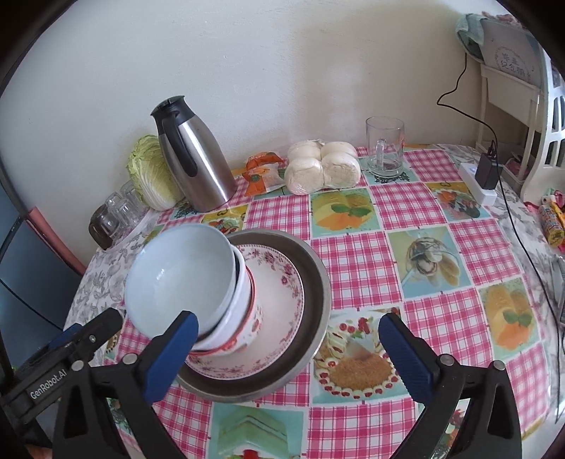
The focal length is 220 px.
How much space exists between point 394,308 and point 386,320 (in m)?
0.177

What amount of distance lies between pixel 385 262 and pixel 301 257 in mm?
129

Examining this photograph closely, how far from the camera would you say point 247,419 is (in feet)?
0.653

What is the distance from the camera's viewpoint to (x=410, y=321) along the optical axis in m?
0.229

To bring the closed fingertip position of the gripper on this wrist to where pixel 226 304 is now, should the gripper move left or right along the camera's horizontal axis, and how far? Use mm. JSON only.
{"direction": "left", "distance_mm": 45}

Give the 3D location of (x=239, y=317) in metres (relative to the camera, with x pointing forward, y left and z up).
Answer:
(0.173, 0.040, -0.057)

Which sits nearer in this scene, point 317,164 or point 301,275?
point 301,275

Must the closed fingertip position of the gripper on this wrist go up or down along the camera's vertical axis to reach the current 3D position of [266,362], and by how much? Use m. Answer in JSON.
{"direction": "down", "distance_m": 0.075}

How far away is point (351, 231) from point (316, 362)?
209mm

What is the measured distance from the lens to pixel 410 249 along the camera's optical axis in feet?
0.955

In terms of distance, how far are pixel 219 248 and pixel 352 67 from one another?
526 mm

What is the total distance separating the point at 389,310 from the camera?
0.810 ft

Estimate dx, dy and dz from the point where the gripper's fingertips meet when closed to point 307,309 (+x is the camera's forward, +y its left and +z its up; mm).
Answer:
(87, -21, -26)

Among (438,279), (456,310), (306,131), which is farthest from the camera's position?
(306,131)

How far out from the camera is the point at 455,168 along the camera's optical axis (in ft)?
1.234

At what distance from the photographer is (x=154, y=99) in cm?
41.6

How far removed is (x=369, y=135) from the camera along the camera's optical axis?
0.364m

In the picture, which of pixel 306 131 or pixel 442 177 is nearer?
pixel 442 177

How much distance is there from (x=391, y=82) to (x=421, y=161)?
0.741 ft

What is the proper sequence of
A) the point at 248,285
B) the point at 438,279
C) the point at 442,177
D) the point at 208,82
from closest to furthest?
the point at 248,285, the point at 438,279, the point at 442,177, the point at 208,82

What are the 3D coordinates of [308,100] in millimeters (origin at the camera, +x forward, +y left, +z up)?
(457, -56, 377)

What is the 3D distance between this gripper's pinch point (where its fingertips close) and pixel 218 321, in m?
0.059

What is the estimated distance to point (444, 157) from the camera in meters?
0.398

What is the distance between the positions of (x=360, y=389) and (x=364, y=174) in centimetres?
40.8

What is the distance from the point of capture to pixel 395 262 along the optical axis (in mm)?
286

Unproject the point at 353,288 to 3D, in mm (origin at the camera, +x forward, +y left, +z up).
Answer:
(280, -91, -54)

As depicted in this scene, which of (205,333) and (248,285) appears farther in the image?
(248,285)
